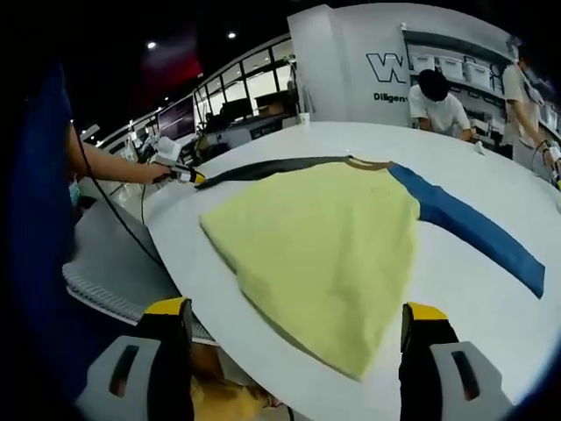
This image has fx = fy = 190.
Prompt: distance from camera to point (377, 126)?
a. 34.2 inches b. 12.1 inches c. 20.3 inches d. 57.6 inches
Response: a. 34.2 inches

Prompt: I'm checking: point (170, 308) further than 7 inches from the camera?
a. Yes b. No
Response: b. No

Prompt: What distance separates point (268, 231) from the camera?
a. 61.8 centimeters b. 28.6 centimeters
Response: b. 28.6 centimeters

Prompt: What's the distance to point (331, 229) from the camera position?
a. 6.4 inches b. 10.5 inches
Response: b. 10.5 inches

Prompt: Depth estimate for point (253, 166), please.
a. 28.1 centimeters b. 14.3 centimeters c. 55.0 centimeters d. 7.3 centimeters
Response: c. 55.0 centimeters

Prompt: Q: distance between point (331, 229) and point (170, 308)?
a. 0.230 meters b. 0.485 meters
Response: a. 0.230 meters

